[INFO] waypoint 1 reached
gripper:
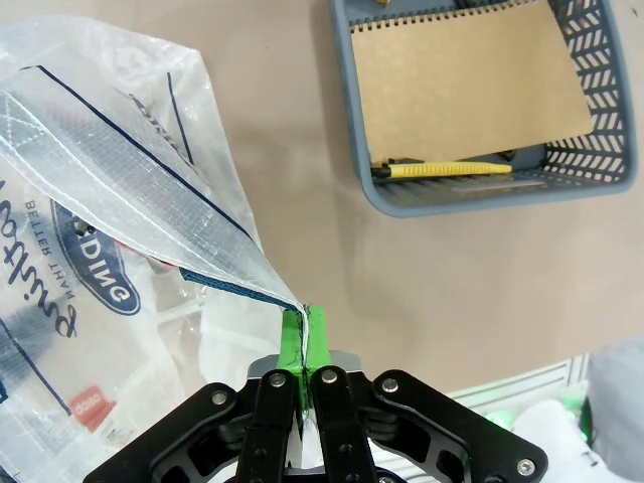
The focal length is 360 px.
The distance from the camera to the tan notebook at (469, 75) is 0.28 m.
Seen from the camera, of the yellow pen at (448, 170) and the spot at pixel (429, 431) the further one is the yellow pen at (448, 170).
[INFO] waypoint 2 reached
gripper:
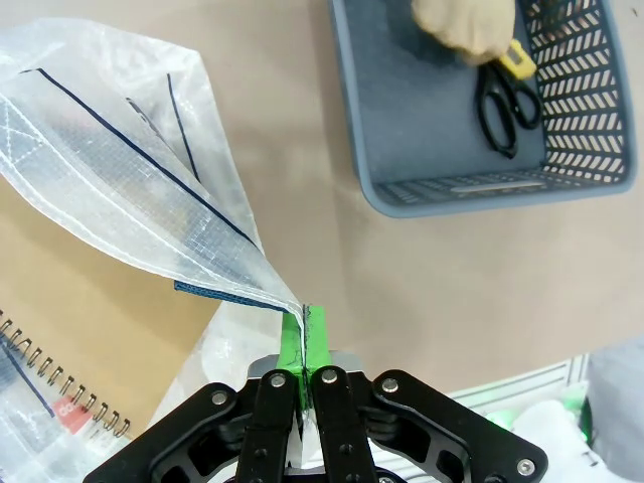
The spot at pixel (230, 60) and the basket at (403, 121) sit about 0.17 m from each other.
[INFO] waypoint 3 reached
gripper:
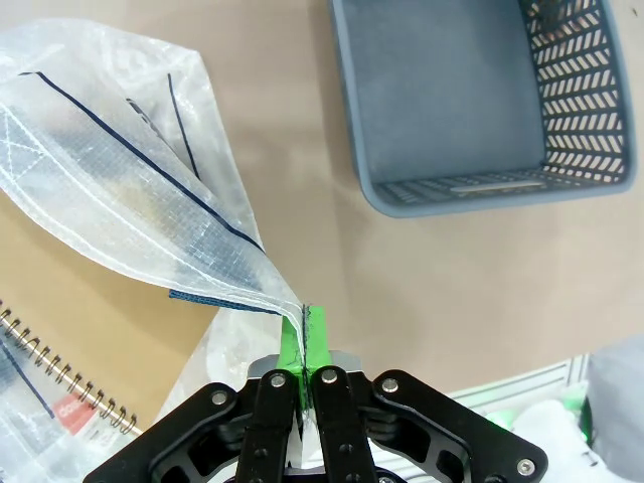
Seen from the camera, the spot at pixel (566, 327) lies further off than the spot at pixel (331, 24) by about 0.08 m.
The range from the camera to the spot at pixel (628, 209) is 0.35 m.
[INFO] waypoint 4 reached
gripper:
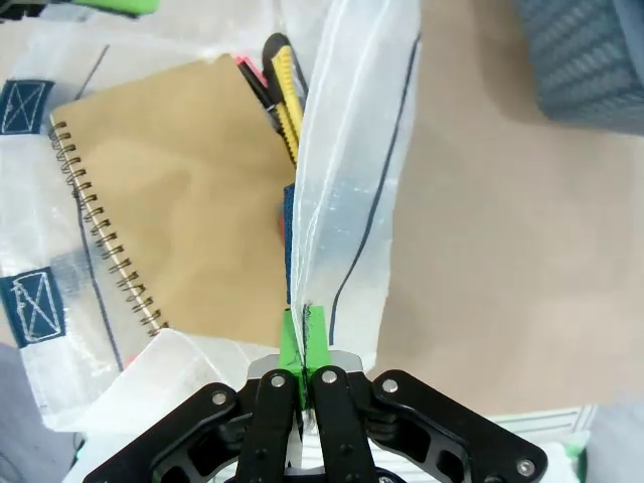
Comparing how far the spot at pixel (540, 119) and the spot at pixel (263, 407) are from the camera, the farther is the spot at pixel (540, 119).
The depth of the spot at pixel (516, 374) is 0.38 m.
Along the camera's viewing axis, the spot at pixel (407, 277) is 0.36 m out.
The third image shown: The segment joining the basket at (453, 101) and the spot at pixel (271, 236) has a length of 0.22 m.
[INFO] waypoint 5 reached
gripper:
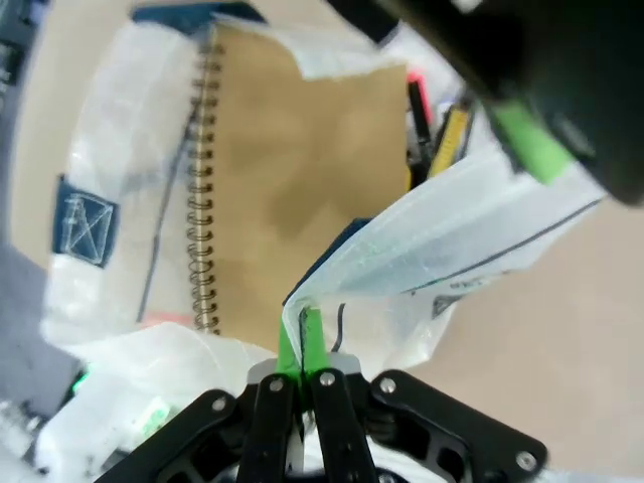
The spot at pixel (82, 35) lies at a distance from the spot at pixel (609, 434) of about 0.93 m.
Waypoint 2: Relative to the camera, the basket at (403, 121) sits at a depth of 0.32 m.
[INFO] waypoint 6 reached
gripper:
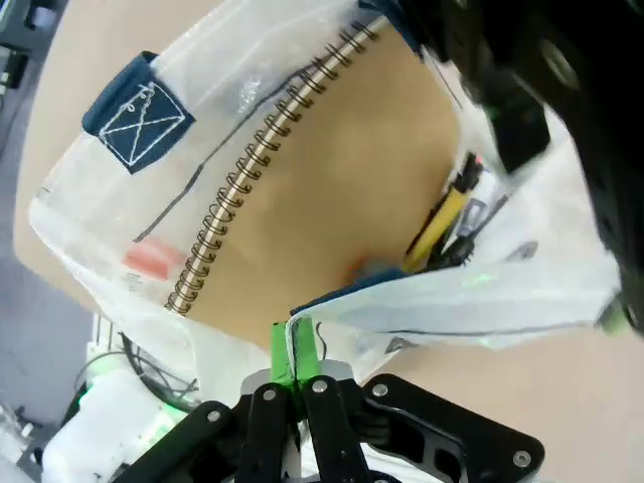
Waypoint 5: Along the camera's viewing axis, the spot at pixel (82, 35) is 0.35 m out.
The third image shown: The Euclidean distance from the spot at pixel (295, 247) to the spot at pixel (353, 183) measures 0.08 m.
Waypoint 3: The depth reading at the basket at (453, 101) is 0.32 m.
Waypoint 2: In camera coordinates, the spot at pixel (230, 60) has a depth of 0.31 m.
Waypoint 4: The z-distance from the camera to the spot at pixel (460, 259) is 0.35 m.
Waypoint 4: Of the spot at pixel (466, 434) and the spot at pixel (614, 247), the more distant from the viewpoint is the spot at pixel (614, 247).
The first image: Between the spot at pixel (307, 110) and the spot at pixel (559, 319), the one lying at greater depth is the spot at pixel (559, 319).
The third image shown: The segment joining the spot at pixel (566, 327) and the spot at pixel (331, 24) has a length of 0.44 m.
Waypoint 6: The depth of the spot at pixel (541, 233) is 0.31 m.
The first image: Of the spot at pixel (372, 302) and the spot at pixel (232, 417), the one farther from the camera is the spot at pixel (372, 302).
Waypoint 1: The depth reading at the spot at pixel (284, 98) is 0.32 m.
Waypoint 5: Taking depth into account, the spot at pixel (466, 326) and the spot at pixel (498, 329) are 0.04 m apart.
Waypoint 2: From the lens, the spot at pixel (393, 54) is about 0.31 m away.
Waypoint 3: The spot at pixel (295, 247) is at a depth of 0.34 m.
